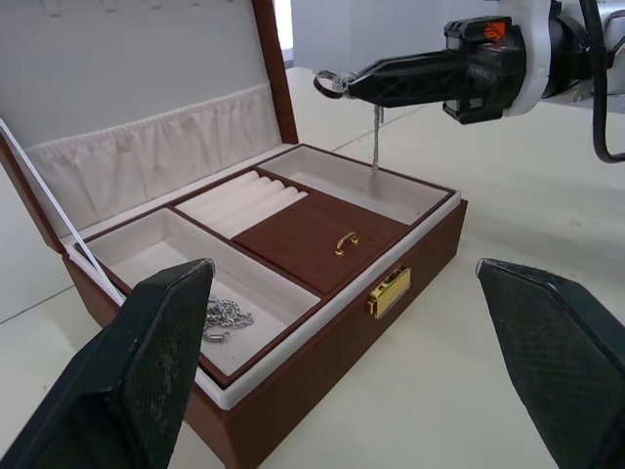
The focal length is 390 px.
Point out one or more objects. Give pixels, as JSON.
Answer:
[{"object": "thin chain", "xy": [377, 136]}]

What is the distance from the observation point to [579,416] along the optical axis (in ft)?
0.214

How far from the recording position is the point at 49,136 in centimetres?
24.1

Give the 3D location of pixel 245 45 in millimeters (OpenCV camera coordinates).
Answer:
(-59, -162, 335)

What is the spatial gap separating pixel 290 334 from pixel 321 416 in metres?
0.059

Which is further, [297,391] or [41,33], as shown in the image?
[41,33]

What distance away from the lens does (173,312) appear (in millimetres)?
73

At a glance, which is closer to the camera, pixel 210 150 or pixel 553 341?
pixel 553 341

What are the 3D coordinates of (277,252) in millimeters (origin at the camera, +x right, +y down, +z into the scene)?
(-20, 12, 221)

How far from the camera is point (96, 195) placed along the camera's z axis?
0.265 metres

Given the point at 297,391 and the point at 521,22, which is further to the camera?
the point at 521,22

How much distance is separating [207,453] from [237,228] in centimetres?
12.8

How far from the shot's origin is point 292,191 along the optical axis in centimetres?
28.9

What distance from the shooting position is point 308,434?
19.3 centimetres

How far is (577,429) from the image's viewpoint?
0.216ft

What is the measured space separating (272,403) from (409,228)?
0.429 ft

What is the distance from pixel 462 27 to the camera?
0.741ft

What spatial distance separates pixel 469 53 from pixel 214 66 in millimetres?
197
